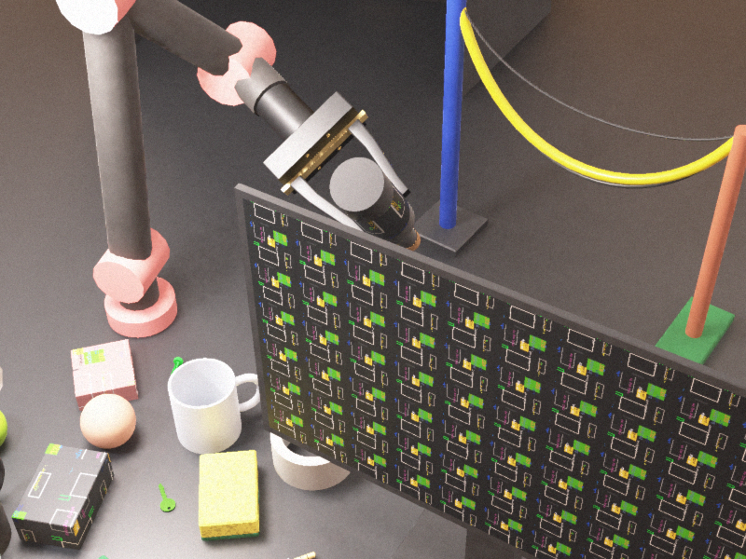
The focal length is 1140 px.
Quick one: depth of the box located at (63, 497)? Tell me briefly. Its depth is about 1.31 m.
Distance of the mug located at (203, 390) relative to the point at (189, 175)? Tell me briefly. About 0.49 m apart.
Guess how far the mug located at (203, 390) is from the lens. Tell me briefly. 1.44 m, roughly.
